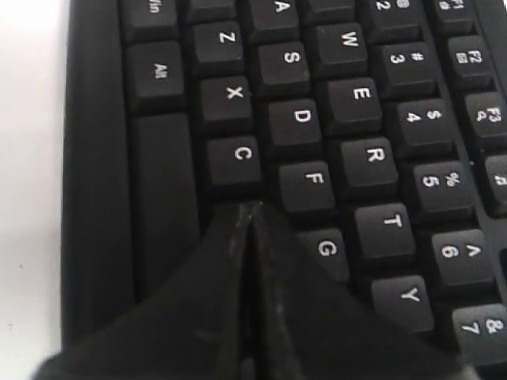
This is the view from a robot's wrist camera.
How far to the left or right of where the gripper is pointing is the keyboard at (304, 115) in centimetres? Right 1.7 centimetres.
Along the approach direction, how far is the keyboard at (304, 115) past the fingertips in centimetres? 4.0 centimetres.
What's the image-vertical offset of the keyboard at (304, 115) from the gripper's line in the wrist camera in centimetres? Up 2.4 centimetres.
